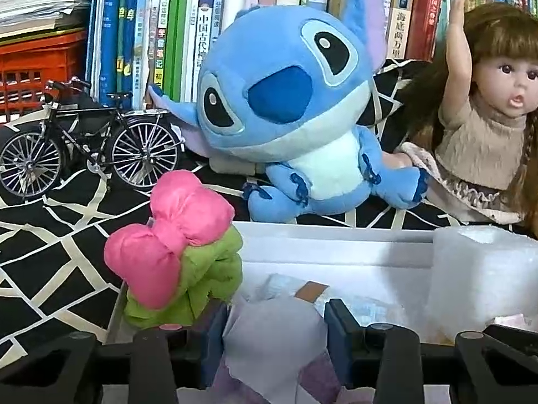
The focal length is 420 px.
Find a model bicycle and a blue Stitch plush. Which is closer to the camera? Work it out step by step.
Model bicycle: at (131, 148), depth ≈ 37.0 cm
Blue Stitch plush: at (285, 82), depth ≈ 28.5 cm
Compare the depths: 28.5 < 37.0
Answer: blue Stitch plush
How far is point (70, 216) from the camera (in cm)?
32.0
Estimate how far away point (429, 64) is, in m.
0.39
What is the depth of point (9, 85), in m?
0.33
